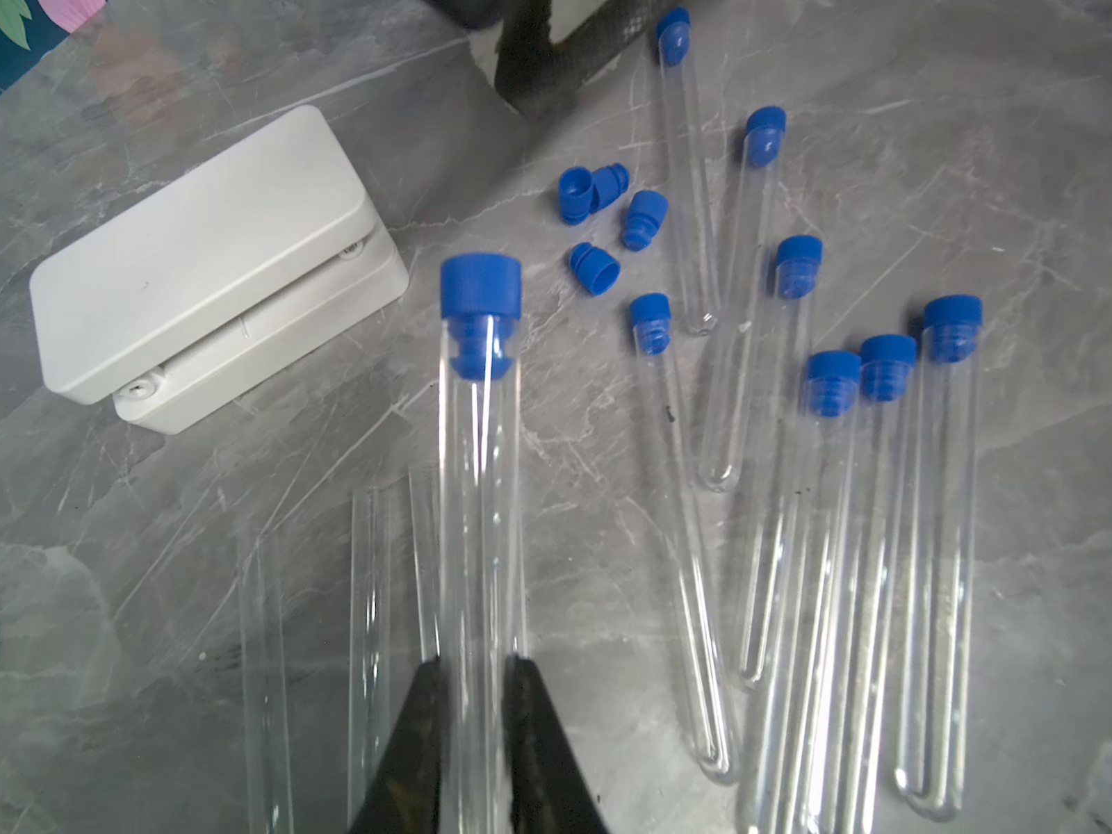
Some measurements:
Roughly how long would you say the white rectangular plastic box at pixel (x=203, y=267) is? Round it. The real-world length of the white rectangular plastic box at pixel (x=203, y=267) comes to approximately 14cm.
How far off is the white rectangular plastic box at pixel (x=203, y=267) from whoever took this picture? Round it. By my estimate, the white rectangular plastic box at pixel (x=203, y=267) is 18cm from the camera.
